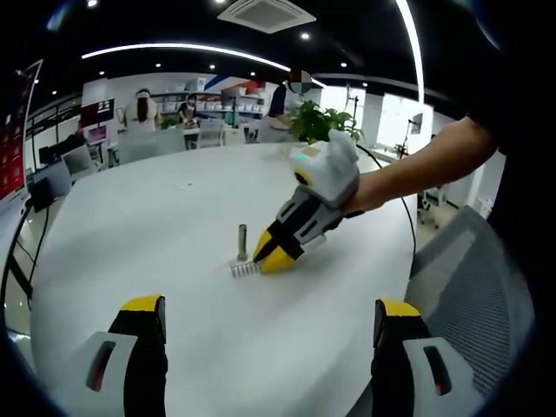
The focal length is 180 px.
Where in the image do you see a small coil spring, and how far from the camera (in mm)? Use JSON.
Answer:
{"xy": [245, 268], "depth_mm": 254}

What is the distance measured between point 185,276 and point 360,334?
23.8 centimetres

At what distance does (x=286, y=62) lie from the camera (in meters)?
3.913

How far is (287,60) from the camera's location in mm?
3785

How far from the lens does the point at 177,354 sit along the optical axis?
126 mm

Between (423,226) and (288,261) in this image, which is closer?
(288,261)

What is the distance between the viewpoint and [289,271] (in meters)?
0.258

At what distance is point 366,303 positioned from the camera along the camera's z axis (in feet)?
0.687

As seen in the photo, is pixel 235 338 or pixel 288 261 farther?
pixel 288 261

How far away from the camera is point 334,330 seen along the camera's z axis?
0.576 feet

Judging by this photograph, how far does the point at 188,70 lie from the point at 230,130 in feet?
9.077

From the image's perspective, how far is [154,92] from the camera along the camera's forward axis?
2.979 m

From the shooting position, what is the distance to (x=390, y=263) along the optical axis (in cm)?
28.4

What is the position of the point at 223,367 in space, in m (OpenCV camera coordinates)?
(-0.051, 0.147, 0.128)

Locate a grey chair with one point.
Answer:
[460,287]

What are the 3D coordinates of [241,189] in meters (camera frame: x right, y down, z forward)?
(-0.096, -0.072, 0.506)

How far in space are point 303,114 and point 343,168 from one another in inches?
31.15

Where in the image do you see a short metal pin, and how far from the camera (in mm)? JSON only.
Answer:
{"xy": [242, 241], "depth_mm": 255}

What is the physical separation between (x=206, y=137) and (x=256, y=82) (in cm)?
337.1
